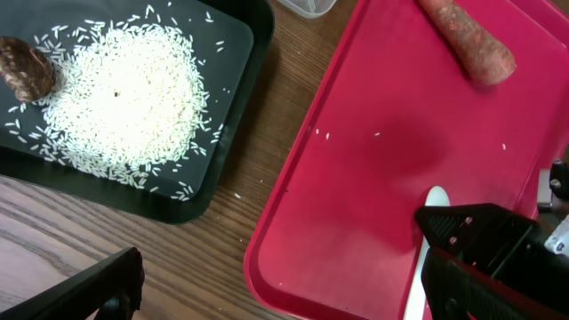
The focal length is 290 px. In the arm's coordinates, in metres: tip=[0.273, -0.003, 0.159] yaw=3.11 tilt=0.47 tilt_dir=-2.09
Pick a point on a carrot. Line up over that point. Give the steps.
Carrot: at (484, 56)
Where the gripper would land: (238, 189)
Gap right in the image ≈ 0.237 m
Gap up in the image ≈ 0.133 m
Image right, in the arm's axes = (cos(yaw), sin(yaw)) = (cos(3.11), sin(3.11)) = (-1.000, 0.032)
Image up, in the arm's axes = (-sin(yaw), cos(yaw)) = (-0.032, -1.000)
Move = gap right × image right + gap up × image up = 0.237 × (-1.000, 0.032) + 0.133 × (-0.032, -1.000) = (-0.241, -0.125) m
Target = tip + move = (0.273, -0.003) + (-0.241, -0.125) = (0.032, -0.128) m
Distance to move = √((-0.241)² + (-0.125)²) = 0.271 m
Lined up before the move (within 0.02 m)? 0.271 ≥ 0.02, so no
